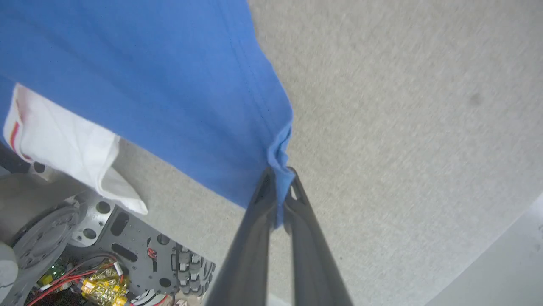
The surface at (403, 109) sits 150 millimetres from the camera.
Relative to the camera, the surface at (220, 217) sits at a depth of 180 millimetres.
From where the picture was taken, the surface at (195, 104) is about 146 millimetres away.
